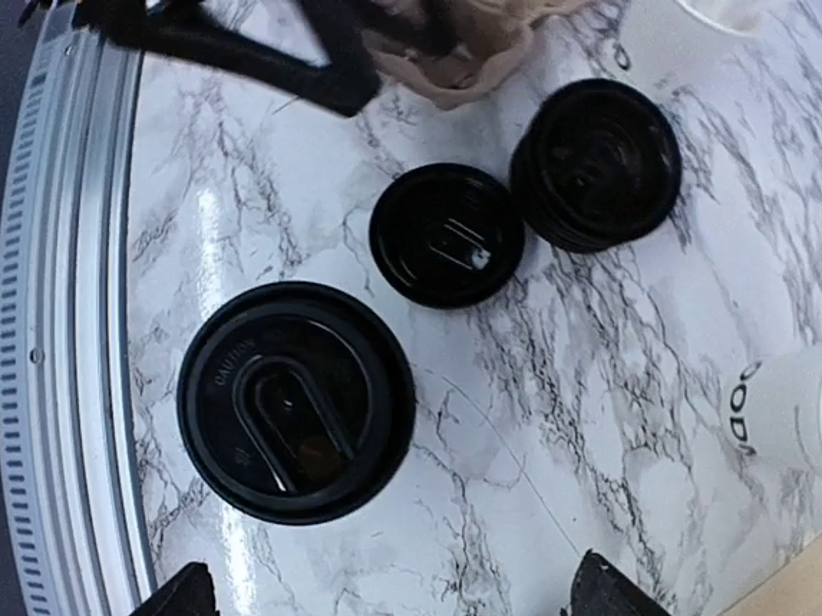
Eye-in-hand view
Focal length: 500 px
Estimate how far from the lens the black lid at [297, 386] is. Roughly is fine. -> 16 cm.
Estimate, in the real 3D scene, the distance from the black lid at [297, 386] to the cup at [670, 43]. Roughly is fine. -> 30 cm.
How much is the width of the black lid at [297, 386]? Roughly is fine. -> 8 cm.
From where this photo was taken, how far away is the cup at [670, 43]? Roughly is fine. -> 24 cm.
